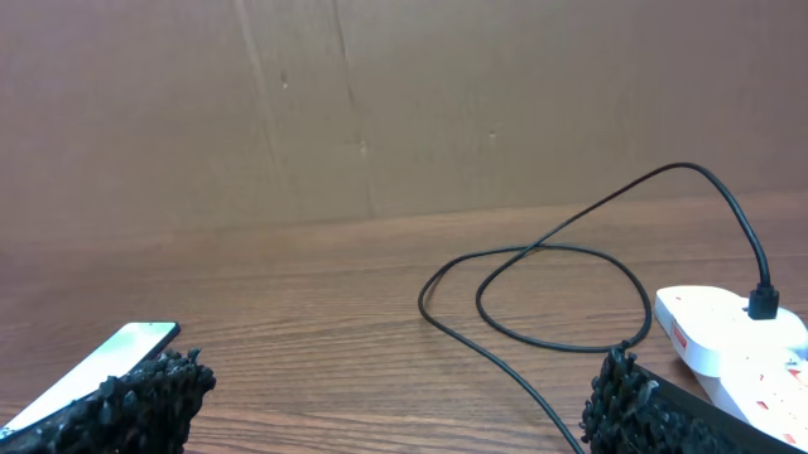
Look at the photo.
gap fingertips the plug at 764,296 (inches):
11.8
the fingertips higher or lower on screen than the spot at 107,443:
higher
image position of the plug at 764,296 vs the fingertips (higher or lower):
higher
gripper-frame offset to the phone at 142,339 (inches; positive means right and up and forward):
[-11.0, -8.8, 10.7]
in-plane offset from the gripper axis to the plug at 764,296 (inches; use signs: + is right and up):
[9.5, -3.3]
